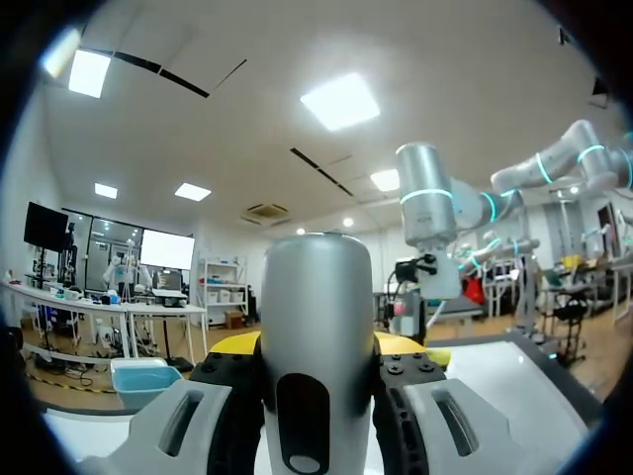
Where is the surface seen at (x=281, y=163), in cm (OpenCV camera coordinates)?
(-56.5, -114.4, 275.2)

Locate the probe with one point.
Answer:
(316, 337)

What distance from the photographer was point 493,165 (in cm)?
236.1

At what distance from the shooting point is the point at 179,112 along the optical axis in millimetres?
1479

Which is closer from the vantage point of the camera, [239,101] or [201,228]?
[239,101]

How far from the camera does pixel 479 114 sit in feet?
4.916

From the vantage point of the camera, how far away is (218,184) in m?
3.140

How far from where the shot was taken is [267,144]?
7.600ft

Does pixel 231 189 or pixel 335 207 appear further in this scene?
pixel 335 207

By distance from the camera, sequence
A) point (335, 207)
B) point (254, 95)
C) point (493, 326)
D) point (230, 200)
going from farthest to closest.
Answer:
point (335, 207), point (230, 200), point (493, 326), point (254, 95)

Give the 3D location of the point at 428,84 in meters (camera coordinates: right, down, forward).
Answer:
(1.002, -1.504, 1.333)

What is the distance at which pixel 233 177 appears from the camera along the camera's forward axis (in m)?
2.996

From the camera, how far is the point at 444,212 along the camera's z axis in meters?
0.291

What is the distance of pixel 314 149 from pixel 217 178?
1.649 m

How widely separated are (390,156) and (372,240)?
3211 mm

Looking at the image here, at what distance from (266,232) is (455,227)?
5777mm

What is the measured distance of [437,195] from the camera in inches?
11.66

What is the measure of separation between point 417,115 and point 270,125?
1.612 meters
